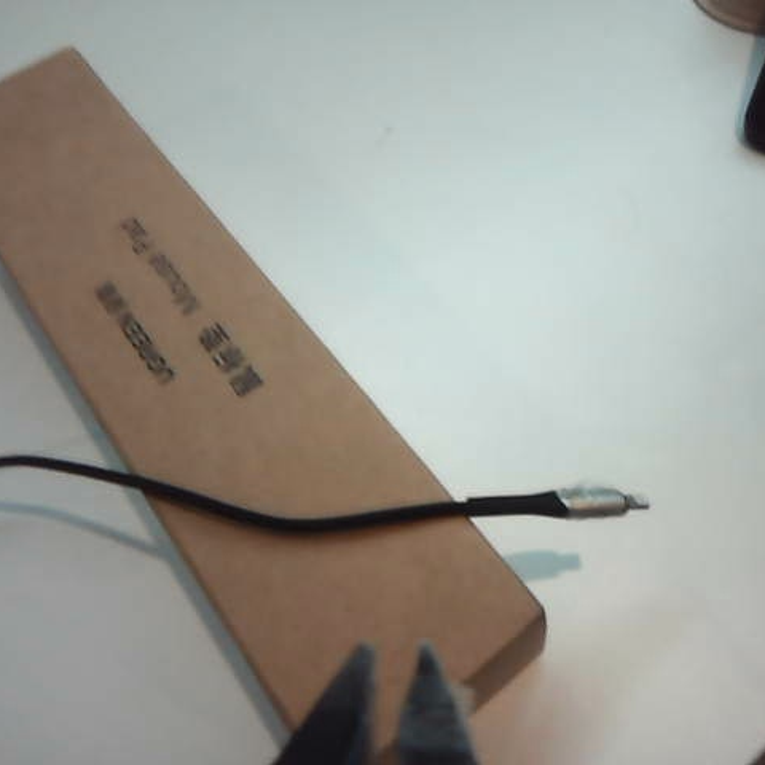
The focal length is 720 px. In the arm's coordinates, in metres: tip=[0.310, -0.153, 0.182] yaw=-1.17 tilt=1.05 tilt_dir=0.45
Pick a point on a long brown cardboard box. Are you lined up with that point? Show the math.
Long brown cardboard box: at (215, 391)
Spot straight below the gripper: (475, 763)
Error right in the image ~ -0.072 m
Error up in the image ~ 0.091 m
Image right, in the arm's axes = (cos(yaw), sin(yaw)) = (cos(-1.17), sin(-1.17)) = (0.390, -0.921)
Image up, in the arm's axes = (-sin(yaw), cos(yaw)) = (0.921, 0.390)
Move = error right * image right + error up * image up = -0.072 * (0.390, -0.921) + 0.091 * (0.921, 0.390) = (0.056, 0.102) m
New position = tip + move = (0.310, -0.153) + (0.056, 0.102) = (0.366, -0.051) m
Length of the move = sqrt(0.056**2 + 0.102**2) = 0.116 m
Lined up (within 0.02 m)? 0.116 >= 0.02, so no
